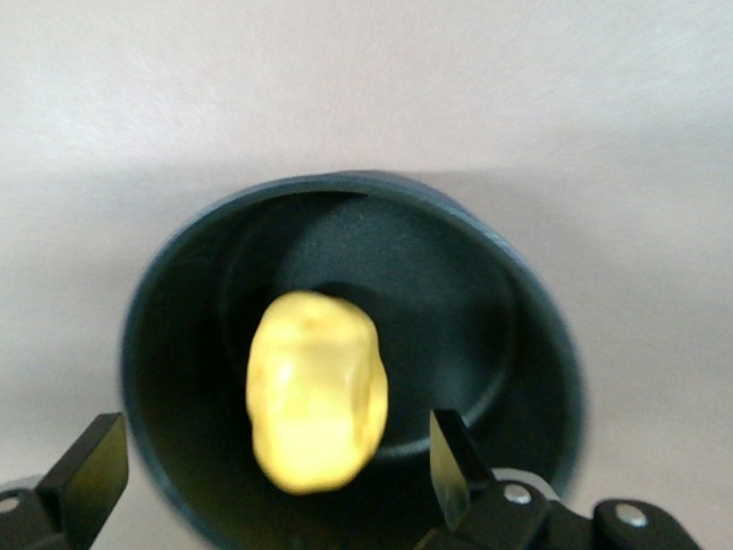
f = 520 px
Q: How wide does the yellow potato measure?
A: 6.7 centimetres
Q: Could you estimate how far the yellow potato is from the camera?
A: 22.8 centimetres
Q: Checking: how far is the pot from my camera right now?
A: 22.2 centimetres
